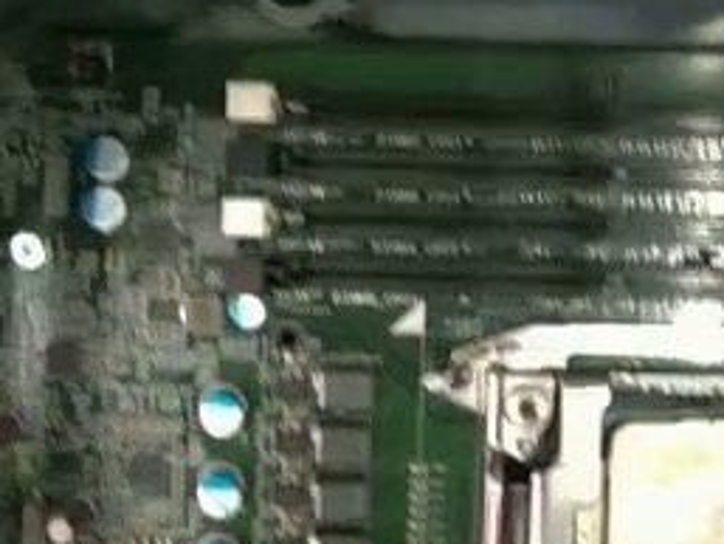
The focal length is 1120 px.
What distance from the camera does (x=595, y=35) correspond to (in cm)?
21.0

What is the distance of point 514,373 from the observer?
8.66 inches

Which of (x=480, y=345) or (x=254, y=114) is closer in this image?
(x=254, y=114)

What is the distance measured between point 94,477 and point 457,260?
0.269 ft

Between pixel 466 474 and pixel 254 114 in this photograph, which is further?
pixel 466 474

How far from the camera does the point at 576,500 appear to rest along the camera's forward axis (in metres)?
0.218

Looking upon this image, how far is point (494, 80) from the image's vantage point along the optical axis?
0.217 metres

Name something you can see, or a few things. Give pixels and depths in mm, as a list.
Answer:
- green circuit board [105,452]: 216 mm

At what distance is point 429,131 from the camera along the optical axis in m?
0.216

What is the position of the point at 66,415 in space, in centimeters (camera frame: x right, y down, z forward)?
(-5.7, 2.8, 21.5)

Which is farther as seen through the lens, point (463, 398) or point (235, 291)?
point (463, 398)

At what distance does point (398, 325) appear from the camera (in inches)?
8.65

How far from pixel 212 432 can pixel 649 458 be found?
8.2 centimetres

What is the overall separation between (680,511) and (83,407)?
0.115m

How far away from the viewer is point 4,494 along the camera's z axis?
21.4cm

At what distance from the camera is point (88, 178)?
210mm

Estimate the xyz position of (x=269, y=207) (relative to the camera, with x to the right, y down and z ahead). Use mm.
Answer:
(-17, -12, 199)

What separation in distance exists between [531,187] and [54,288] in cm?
9.4
